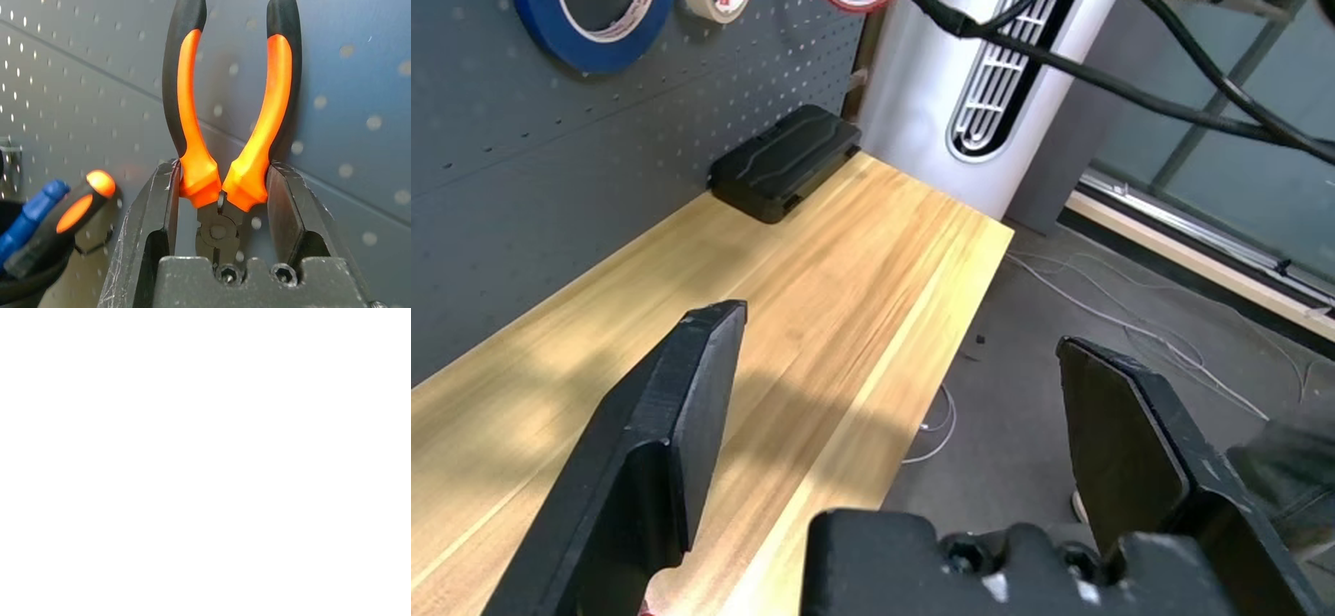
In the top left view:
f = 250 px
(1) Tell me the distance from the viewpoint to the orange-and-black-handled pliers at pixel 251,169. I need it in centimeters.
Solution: About 13.3 cm.
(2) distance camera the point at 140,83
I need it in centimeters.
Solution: It's roughly 18.5 cm from the lens.
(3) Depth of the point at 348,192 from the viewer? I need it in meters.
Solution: Close to 0.121 m.
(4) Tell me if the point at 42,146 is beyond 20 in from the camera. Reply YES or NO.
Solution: NO
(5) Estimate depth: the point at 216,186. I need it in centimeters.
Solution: The depth is 14.0 cm.
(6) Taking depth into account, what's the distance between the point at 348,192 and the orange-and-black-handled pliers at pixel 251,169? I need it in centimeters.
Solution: About 4.7 cm apart.
